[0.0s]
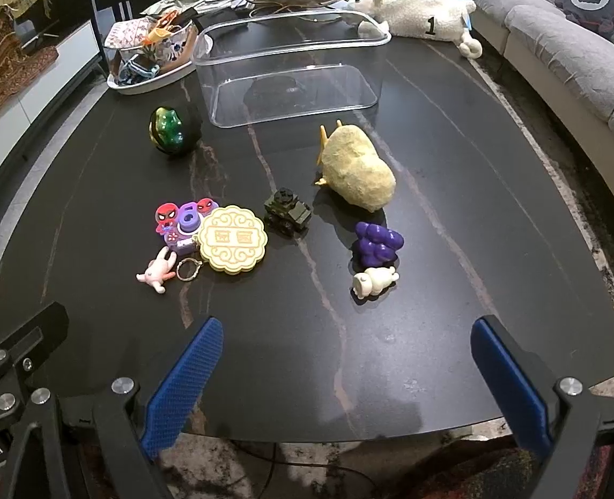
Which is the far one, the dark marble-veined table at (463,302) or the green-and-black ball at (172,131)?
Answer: The green-and-black ball.
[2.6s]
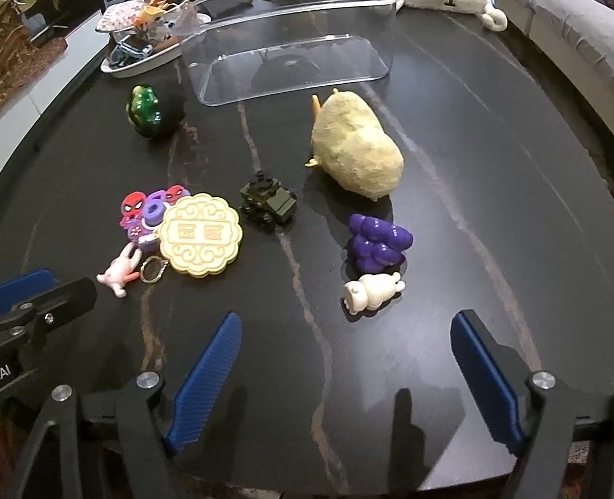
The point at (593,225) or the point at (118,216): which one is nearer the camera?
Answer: The point at (593,225).
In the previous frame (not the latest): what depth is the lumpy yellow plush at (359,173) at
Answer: 25.4 centimeters.
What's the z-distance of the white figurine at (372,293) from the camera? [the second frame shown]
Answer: 17.7 centimeters.
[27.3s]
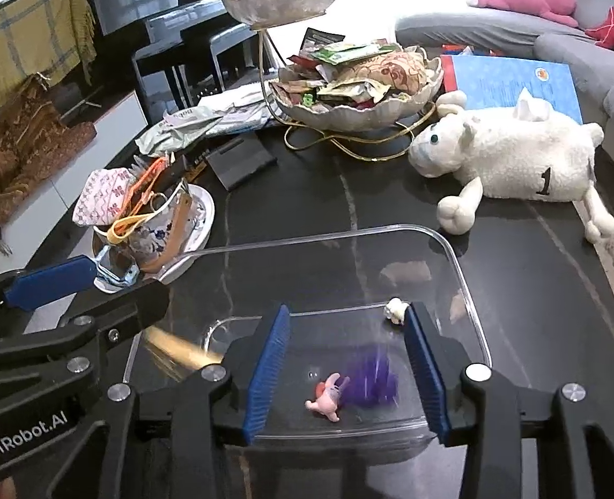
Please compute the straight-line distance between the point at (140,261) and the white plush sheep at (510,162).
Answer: 46.5 centimeters.
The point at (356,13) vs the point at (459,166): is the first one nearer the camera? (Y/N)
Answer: N.
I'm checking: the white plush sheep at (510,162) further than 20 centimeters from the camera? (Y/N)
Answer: Y.
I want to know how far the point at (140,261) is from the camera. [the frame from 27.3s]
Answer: 37.2 centimeters.
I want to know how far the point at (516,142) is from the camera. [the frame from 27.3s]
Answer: 31.7 centimeters.
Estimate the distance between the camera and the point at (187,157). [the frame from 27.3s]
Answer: 51.5 centimeters.
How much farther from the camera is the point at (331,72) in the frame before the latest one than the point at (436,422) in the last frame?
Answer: 23.9 centimeters.
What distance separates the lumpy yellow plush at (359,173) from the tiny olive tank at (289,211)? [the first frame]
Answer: 6.5 centimeters.
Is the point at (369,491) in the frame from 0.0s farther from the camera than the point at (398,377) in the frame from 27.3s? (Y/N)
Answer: Y.
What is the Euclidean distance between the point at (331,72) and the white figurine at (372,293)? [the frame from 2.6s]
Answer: 24.7 centimeters.
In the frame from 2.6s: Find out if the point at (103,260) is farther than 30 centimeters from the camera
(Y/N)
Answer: N.
